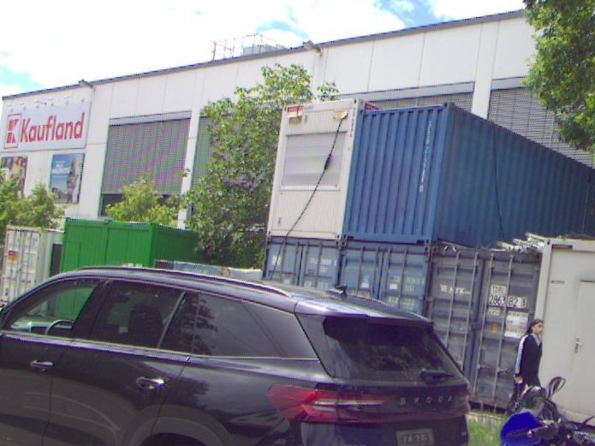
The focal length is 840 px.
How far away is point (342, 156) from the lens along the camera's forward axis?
17.8m

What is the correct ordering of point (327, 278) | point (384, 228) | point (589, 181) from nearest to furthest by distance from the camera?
1. point (384, 228)
2. point (327, 278)
3. point (589, 181)

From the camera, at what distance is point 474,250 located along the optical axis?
14.8m

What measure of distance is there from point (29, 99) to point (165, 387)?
5071cm

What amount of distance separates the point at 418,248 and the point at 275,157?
6.37 metres

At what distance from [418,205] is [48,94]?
39080 mm

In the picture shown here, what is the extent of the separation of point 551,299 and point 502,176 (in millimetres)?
4085

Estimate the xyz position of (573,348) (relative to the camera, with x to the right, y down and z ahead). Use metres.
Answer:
(4.38, 1.89, 12.89)

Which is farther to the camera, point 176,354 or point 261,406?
point 176,354

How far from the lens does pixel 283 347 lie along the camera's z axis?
4463mm

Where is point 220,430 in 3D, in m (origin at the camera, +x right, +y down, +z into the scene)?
(-0.39, 1.03, 4.36)

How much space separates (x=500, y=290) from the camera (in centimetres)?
1420

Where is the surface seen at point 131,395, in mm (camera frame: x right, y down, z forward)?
(-912, 925, 4780)

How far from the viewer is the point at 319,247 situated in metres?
17.8

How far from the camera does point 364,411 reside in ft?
14.2

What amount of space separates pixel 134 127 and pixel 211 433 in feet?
131

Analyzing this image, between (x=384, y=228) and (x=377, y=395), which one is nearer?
(x=377, y=395)

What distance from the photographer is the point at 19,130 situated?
174ft

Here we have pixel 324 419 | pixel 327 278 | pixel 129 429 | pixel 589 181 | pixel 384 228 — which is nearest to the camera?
pixel 324 419

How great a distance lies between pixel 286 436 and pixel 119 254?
20408 mm

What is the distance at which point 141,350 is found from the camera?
5.27 m

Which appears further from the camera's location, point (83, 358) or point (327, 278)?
point (327, 278)

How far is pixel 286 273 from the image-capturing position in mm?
18647
